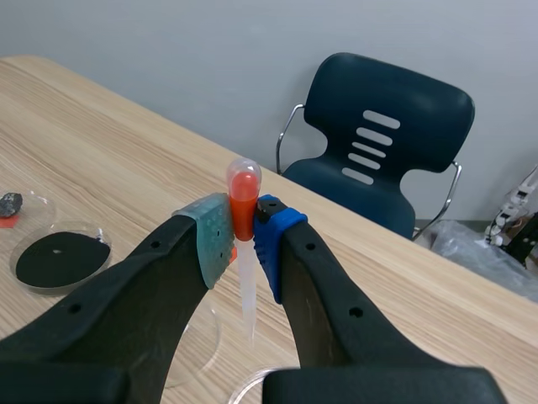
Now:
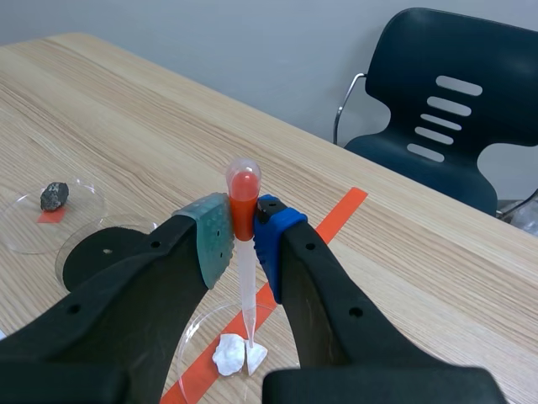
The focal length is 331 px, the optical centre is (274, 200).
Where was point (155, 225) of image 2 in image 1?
[101, 230]
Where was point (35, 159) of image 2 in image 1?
out of view
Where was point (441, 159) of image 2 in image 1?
[371, 182]
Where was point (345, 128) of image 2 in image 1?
[286, 152]
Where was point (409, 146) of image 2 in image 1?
[344, 170]
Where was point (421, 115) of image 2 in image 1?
[352, 143]
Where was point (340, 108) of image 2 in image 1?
[282, 134]
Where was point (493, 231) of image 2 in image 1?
[382, 238]
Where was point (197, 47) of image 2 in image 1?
[150, 73]
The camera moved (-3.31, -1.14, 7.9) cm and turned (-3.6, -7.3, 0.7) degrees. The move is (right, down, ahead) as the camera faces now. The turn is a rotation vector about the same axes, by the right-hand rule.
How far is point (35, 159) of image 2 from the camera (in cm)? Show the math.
Match in image 1: out of view, so can't triangulate
Depth by eye ≈ 37.1 cm
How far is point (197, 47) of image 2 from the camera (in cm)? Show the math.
Match in image 1: (150, 73)
Lens distortion: small
With the camera's turn undone = (150, 73) rotated by (3.6, 7.3, -0.7) degrees = (192, 55)
Disparity in y = 55 - 47 = 8 px, too small to triangulate
Depth by eye ≈ 93.4 cm
